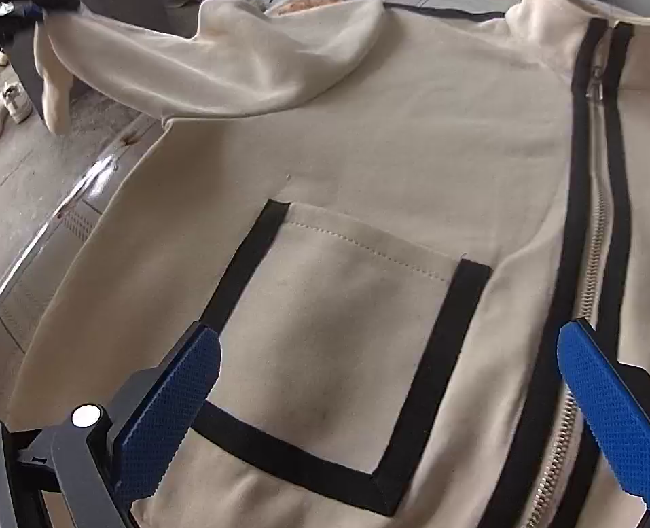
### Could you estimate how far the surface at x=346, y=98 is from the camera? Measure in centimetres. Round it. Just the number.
27

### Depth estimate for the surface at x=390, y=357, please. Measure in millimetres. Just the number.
173

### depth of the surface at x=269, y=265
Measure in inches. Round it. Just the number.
8

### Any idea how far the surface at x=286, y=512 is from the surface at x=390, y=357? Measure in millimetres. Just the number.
79

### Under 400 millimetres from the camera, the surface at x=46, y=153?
nope

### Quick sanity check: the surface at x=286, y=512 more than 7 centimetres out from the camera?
yep

